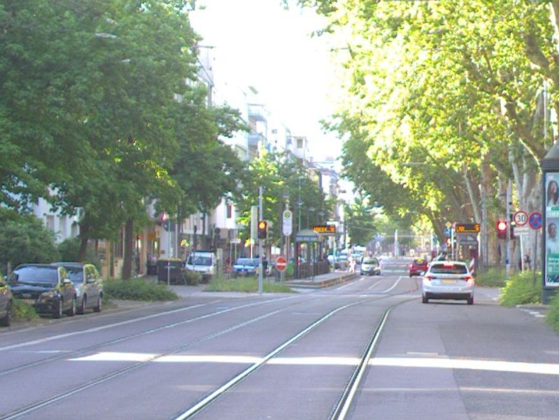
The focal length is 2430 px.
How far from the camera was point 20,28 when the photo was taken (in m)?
61.9

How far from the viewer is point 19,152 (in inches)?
2371

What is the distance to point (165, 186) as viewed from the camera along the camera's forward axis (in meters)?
79.6

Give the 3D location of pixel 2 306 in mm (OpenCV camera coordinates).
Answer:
(-5981, 2069, 53012)

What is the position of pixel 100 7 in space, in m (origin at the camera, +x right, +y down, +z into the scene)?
(-4.60, -5.17, 63.06)

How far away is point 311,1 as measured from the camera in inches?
2215

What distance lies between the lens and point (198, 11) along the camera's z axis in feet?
261

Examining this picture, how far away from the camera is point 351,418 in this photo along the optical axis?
907 inches

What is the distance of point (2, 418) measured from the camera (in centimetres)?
2236

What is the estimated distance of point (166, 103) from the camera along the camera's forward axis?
76.5 m

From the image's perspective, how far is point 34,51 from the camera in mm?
60869

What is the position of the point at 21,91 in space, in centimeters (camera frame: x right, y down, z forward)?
(-681, -312, 6508)
